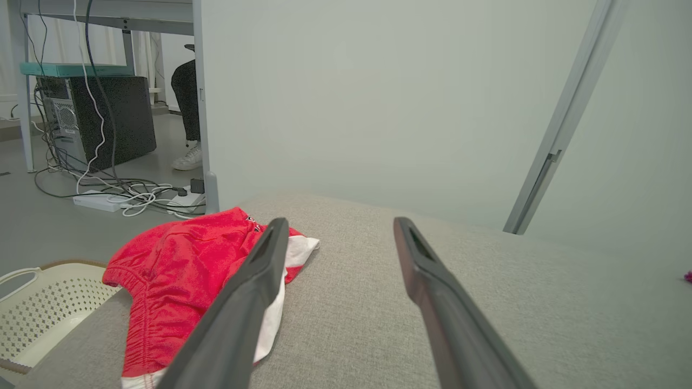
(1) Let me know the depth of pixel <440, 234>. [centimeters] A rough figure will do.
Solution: That's 43 cm.
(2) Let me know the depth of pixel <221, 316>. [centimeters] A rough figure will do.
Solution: That's 6 cm.
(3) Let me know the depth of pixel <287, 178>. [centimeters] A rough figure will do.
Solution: That's 83 cm.
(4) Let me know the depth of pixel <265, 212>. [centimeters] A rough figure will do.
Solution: That's 44 cm.
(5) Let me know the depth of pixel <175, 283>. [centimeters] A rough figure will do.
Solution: That's 20 cm.
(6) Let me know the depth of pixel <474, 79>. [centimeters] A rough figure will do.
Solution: That's 63 cm.
